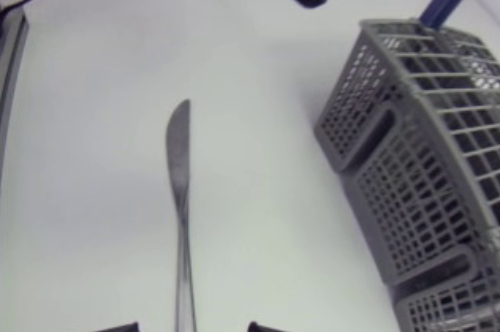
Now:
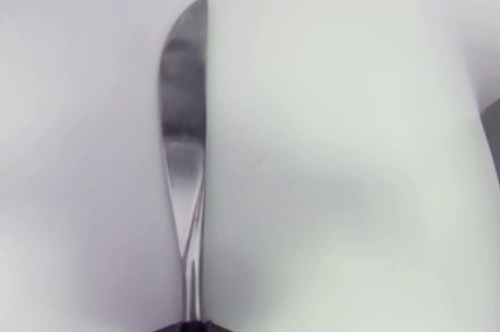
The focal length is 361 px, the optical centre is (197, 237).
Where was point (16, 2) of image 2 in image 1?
[50, 102]
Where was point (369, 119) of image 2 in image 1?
[246, 148]
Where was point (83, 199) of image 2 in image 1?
[111, 200]
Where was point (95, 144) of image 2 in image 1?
[114, 175]
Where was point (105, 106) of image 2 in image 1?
[116, 158]
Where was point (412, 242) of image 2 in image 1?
[277, 200]
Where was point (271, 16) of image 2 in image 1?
[192, 105]
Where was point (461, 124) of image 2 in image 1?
[302, 140]
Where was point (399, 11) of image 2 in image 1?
[264, 87]
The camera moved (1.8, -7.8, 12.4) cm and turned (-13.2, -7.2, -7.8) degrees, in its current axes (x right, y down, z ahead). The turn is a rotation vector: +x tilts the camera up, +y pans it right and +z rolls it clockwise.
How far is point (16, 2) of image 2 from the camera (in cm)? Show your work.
Same point in image 1: (50, 102)
Lens distortion: too large to triangulate
Depth ≈ 13.8 cm
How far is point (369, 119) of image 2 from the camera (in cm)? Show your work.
Same point in image 1: (246, 148)
Lens distortion: too large to triangulate
Depth ≈ 12.5 cm
